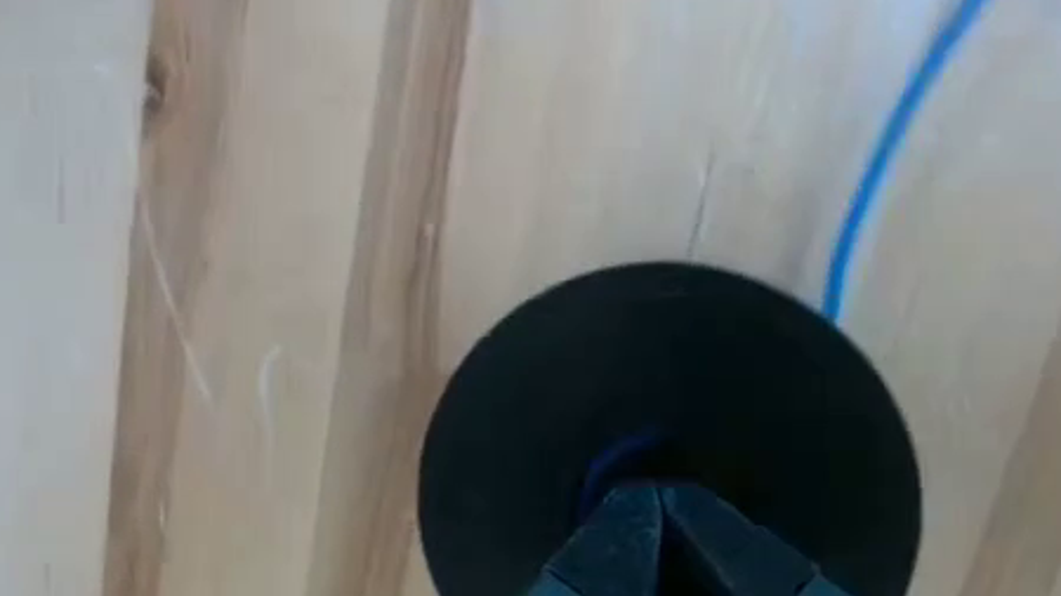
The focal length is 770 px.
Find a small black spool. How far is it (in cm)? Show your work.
Location: (663, 373)
Opposite edges: (422, 455), (907, 434)
Apparent span = sqrt((907 - 422)**2 + (455 - 434)**2) = 485 px
Real span ~ 7.5 cm
Depth = focal length * real span / apparent span = 770 * 7.5 / 485 = 11.9 cm
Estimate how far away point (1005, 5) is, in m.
0.115
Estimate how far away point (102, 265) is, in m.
0.139
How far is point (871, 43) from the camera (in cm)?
11.8
